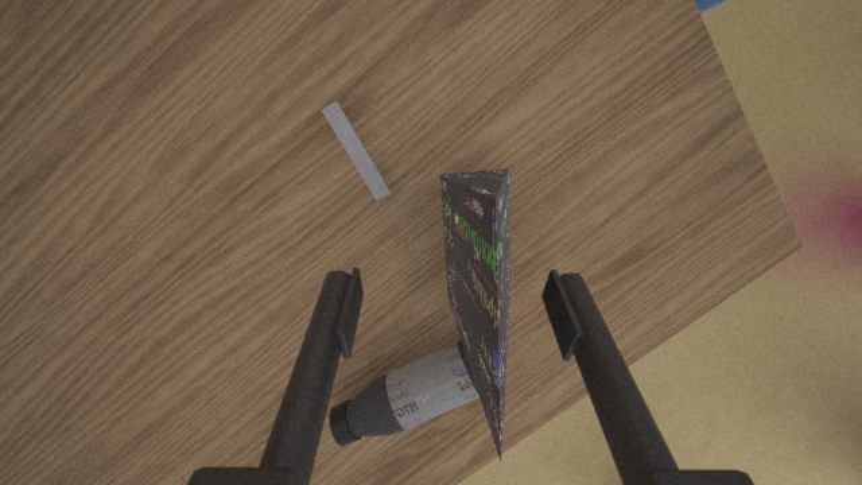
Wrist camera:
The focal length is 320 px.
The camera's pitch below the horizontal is 74 deg.
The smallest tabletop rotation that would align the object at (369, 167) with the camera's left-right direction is 61 deg.
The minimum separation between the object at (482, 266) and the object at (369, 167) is 36 mm.
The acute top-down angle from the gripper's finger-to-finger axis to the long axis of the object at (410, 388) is 25 deg.
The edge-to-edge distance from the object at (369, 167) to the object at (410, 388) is 125 mm.
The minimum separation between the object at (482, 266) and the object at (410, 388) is 26 mm.
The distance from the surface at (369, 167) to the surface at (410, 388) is 160 mm.
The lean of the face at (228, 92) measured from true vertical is 90 deg.
